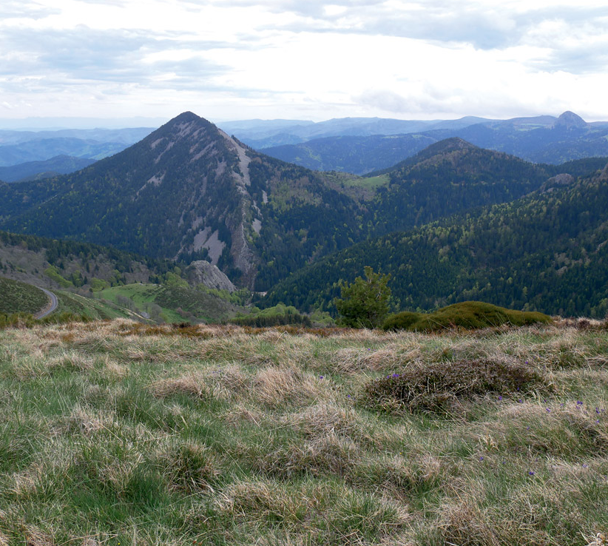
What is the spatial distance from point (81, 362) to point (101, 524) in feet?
21.4

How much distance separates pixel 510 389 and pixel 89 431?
6841 mm

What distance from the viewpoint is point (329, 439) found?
15.9ft

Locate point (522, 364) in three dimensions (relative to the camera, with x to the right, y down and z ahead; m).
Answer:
(4.44, 1.87, 7.63)

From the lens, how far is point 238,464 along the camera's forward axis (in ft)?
14.6

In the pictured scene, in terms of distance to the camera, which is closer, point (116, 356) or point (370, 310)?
point (116, 356)

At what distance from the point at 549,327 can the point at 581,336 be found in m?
3.73

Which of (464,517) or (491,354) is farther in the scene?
(491,354)

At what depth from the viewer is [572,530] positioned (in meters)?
2.96

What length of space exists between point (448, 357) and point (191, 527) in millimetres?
6865

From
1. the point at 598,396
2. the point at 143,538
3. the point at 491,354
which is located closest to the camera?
the point at 143,538

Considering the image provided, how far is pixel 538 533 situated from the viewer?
2.91m

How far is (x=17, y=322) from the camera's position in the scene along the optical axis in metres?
26.0

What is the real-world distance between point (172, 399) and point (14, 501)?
3.24 meters

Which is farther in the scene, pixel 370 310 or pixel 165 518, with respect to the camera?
pixel 370 310

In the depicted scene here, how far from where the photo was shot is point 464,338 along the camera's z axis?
1173 centimetres

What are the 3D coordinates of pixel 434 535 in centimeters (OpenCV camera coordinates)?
(107, 216, 309)

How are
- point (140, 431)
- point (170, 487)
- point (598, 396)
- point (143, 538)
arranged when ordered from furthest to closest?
point (598, 396) → point (140, 431) → point (170, 487) → point (143, 538)

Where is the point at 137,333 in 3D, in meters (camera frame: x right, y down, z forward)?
(-7.13, 2.62, 16.04)

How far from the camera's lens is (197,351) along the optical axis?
36.5ft

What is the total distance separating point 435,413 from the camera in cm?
621

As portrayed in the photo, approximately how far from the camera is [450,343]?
32.3 ft

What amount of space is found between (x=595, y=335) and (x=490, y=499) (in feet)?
29.2
